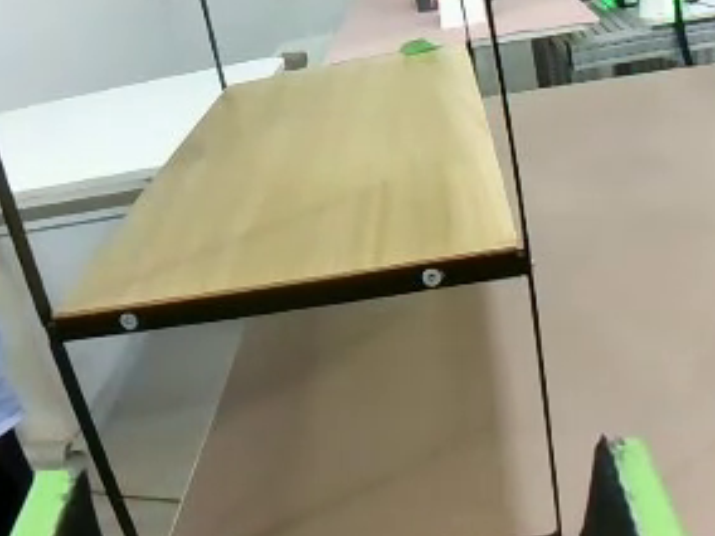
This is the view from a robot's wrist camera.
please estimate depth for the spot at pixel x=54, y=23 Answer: 252.4 cm.
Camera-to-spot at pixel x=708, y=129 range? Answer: 88.4 cm.
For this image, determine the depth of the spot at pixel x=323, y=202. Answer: 43.9 cm.
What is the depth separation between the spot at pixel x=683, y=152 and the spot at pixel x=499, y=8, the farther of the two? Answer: 126.0 cm.
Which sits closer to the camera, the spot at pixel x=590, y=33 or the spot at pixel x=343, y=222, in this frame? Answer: The spot at pixel x=343, y=222.
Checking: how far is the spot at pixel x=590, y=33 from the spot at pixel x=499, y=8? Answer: 22.8 cm.
